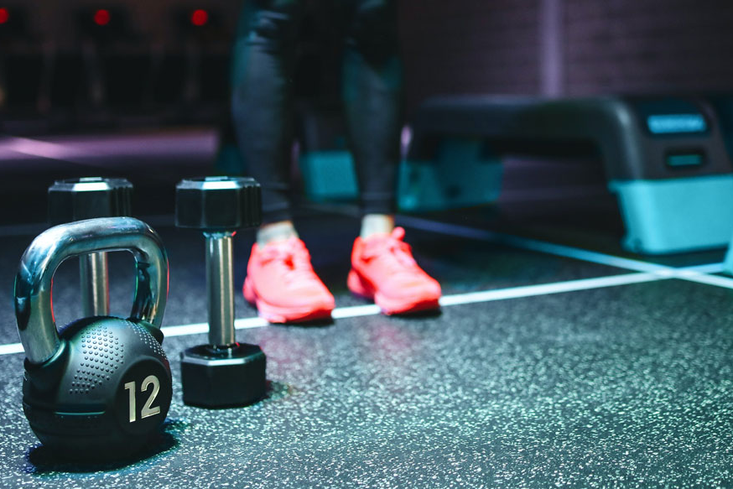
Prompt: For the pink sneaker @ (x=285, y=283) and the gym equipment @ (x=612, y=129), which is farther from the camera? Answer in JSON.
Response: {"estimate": "gym equipment"}

